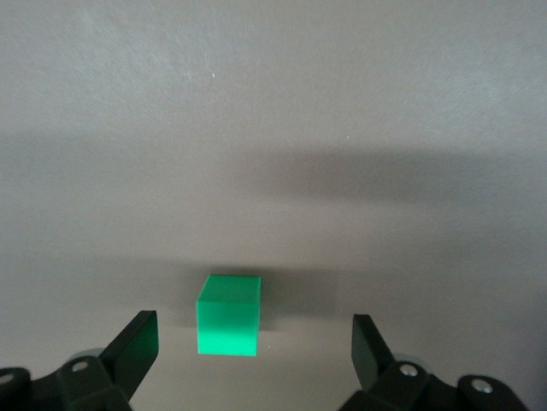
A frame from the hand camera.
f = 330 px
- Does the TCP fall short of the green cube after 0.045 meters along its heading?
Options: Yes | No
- No
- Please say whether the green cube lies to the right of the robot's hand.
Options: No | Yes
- No
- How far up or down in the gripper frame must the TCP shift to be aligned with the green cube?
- 0.001 meters up
